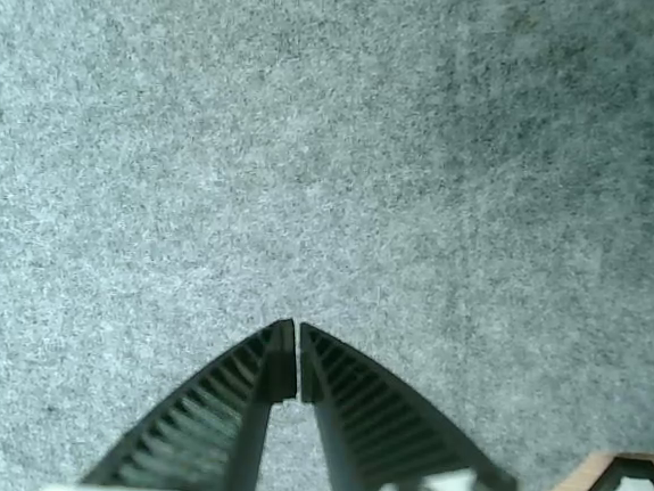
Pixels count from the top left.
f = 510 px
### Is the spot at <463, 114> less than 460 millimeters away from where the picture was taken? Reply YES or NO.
YES

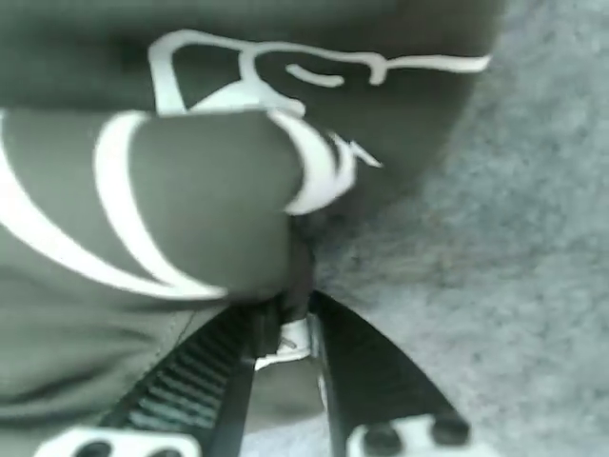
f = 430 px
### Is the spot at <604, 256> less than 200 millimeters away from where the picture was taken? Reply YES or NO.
YES

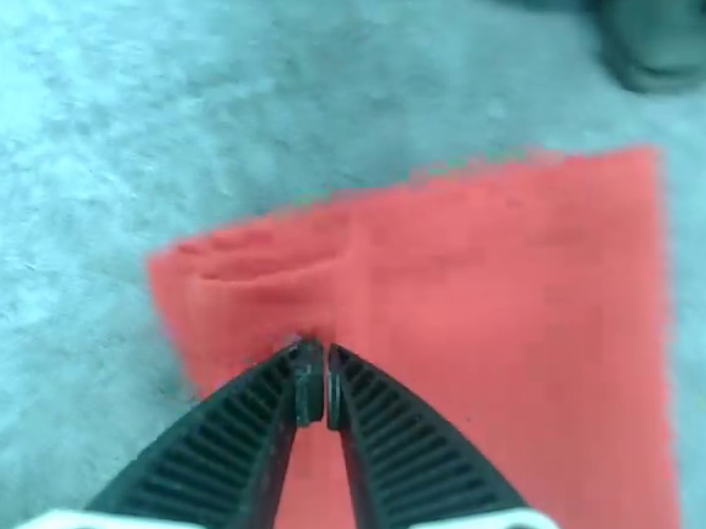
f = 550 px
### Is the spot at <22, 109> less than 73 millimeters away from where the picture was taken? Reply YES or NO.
NO

